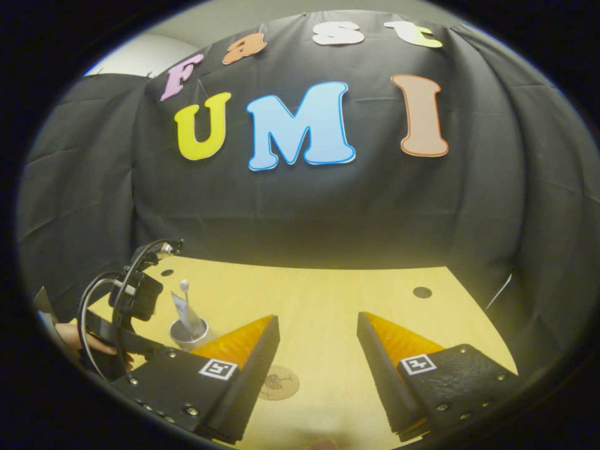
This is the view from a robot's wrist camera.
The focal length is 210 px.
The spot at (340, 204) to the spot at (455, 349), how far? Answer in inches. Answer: 20.8 inches
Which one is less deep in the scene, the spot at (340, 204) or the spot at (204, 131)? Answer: the spot at (340, 204)
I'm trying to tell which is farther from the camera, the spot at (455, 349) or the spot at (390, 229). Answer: the spot at (390, 229)
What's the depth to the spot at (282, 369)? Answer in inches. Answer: 9.8 inches
